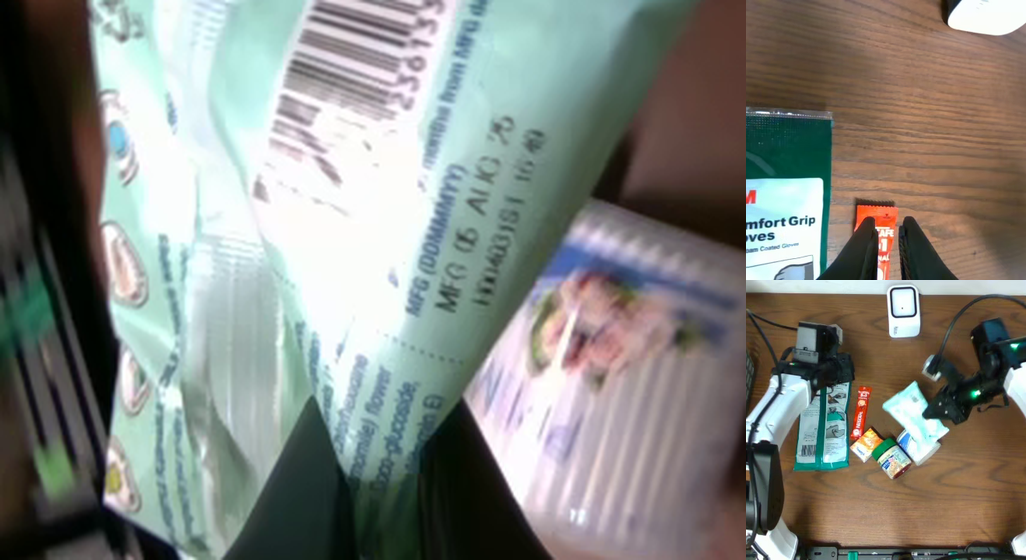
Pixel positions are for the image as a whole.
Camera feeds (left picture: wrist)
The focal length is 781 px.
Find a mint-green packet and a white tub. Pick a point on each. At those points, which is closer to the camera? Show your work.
Mint-green packet: pixel (332, 152), depth ≈ 8.1 cm
White tub: pixel (632, 369), depth ≈ 19.4 cm
Compare the depths: 8.1 < 19.4
Answer: mint-green packet
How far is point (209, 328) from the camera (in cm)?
11.1
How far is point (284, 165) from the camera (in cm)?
8.5
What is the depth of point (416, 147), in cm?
7.4
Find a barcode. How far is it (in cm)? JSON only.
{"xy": [375, 44], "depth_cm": 7.8}
